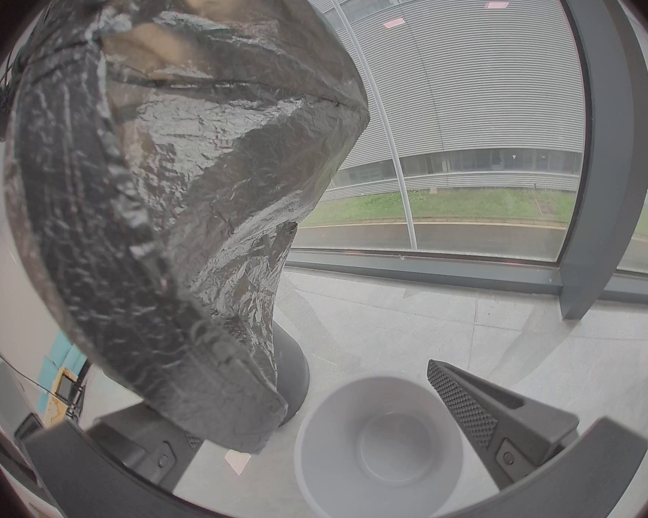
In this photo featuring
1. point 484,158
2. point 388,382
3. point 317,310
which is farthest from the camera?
point 317,310

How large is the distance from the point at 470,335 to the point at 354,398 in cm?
36.7

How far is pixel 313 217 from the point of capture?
81.4 cm

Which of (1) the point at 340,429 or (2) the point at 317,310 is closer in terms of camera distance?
(1) the point at 340,429

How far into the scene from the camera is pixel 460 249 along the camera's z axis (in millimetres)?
550

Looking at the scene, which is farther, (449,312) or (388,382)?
(449,312)

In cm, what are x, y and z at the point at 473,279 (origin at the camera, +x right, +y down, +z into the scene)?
(43.6, 5.7, 48.1)

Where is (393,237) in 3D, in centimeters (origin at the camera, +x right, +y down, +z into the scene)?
(24.4, -7.6, 66.7)

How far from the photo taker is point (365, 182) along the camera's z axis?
581 mm

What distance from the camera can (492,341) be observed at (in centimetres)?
36.8

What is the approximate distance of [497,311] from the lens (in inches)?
16.30

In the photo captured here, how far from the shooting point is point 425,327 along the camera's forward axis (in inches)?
19.25

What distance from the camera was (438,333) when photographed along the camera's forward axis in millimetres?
458

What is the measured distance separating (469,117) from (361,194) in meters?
0.382

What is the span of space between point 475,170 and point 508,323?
407mm

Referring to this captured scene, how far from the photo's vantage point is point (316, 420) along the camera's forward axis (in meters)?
0.236

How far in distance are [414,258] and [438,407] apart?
0.512m

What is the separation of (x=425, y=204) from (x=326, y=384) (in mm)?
590

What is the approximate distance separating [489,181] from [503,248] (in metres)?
0.224

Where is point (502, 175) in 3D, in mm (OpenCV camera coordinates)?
(432, -208, 347)

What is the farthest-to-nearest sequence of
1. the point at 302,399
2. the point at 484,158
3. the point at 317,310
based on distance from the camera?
1. the point at 317,310
2. the point at 302,399
3. the point at 484,158

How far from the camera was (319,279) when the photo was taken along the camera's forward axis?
83.8 cm

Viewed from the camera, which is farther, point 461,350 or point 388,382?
point 461,350
